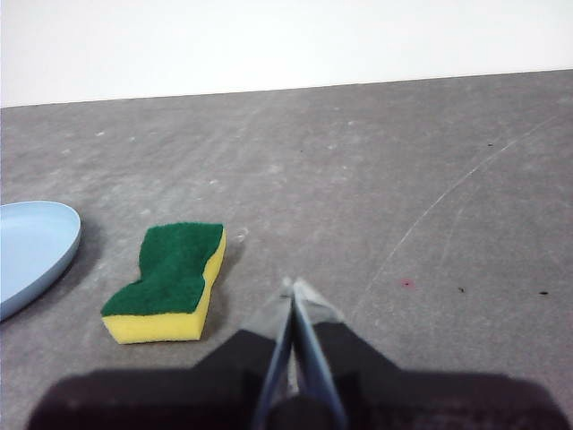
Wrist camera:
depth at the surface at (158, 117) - 73.1cm
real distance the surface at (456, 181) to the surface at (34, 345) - 40.1cm
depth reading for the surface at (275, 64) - 76.8cm
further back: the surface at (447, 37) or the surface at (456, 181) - the surface at (447, 37)
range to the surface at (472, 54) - 69.8cm
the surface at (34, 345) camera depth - 29.9cm
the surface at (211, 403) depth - 5.3cm
